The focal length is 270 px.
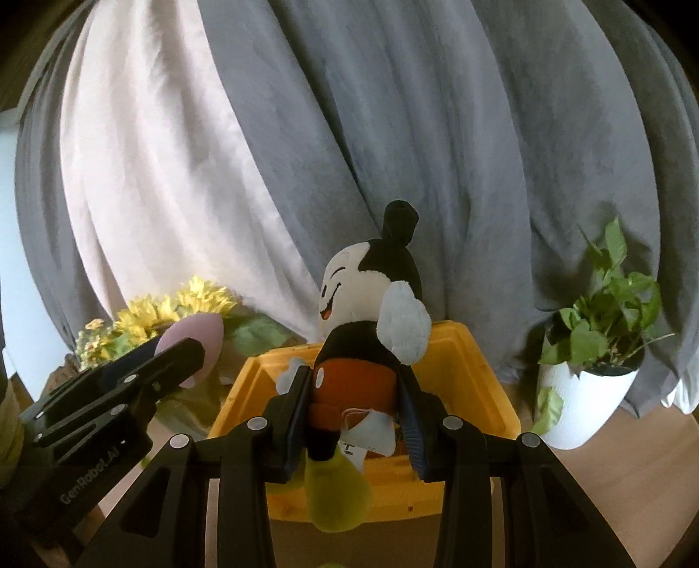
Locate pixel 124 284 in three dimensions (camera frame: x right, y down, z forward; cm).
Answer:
(-41.2, -2.9, 35.3)

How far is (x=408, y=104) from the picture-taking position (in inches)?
9.63

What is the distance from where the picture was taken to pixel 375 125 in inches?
9.47

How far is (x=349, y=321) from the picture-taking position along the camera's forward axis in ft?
0.390

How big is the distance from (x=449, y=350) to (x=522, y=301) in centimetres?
11.7

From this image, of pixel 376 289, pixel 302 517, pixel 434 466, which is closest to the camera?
pixel 434 466

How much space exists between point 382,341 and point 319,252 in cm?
26.2

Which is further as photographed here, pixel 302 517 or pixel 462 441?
pixel 302 517

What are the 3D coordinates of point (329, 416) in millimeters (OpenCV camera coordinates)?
(-9, 42, 91)

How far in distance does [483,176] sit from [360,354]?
0.717 ft

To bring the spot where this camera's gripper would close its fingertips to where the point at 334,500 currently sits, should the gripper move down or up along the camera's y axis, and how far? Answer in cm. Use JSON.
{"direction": "down", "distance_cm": 3.9}

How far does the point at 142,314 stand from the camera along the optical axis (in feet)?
0.855

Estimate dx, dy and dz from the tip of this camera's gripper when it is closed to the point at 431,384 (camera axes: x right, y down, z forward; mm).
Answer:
(107, 80, 222)

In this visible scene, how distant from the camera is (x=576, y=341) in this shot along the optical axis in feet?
0.539

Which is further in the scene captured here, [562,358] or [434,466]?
[562,358]

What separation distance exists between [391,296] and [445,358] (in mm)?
255

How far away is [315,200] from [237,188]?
5.73 inches

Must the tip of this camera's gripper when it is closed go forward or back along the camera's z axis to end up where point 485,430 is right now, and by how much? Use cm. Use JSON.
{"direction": "forward", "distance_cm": 7.6}

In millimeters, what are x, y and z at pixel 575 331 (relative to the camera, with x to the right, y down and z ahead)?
(187, 27, 169)

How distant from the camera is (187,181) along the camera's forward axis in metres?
0.277

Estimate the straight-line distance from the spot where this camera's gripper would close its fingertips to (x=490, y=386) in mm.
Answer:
163

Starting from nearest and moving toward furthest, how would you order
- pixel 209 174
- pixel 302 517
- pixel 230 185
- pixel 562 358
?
1. pixel 562 358
2. pixel 302 517
3. pixel 209 174
4. pixel 230 185

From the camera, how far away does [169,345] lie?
0.437ft

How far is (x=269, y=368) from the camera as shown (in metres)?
0.349

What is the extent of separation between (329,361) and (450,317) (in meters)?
0.293

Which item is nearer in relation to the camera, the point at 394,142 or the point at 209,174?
the point at 394,142

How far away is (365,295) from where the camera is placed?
11.8 cm
